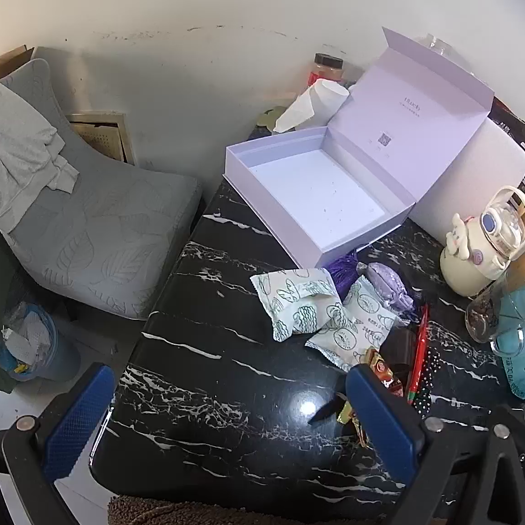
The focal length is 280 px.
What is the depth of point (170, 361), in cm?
32.0
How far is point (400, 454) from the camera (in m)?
0.060
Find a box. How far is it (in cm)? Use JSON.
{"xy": [329, 189], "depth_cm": 45.7}
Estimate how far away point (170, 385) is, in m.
0.308
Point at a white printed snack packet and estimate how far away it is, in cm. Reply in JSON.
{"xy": [298, 298], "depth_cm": 32.5}
